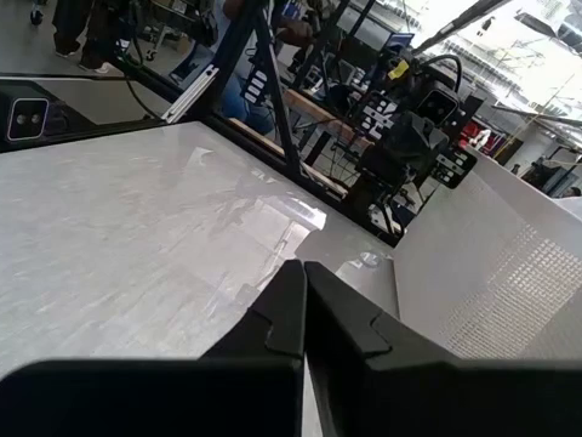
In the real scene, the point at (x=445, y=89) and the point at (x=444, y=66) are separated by 1.5 inches, point to point.
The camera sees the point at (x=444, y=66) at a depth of 24.1 inches.
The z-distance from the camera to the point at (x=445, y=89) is 23.8 inches.
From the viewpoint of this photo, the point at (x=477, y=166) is 23.5 inches away.
